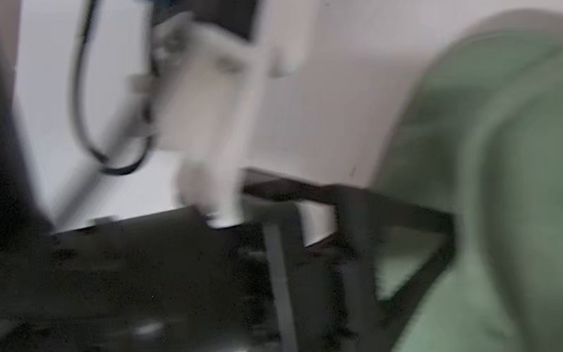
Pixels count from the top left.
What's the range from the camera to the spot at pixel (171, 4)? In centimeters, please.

18.4 centimeters

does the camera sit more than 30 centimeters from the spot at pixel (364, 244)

no

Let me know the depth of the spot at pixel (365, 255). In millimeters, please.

160 millimeters

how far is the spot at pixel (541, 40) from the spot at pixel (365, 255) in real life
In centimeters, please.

14.1 centimeters

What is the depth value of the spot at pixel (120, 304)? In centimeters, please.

14.6 centimeters

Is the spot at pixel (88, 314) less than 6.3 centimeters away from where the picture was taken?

no

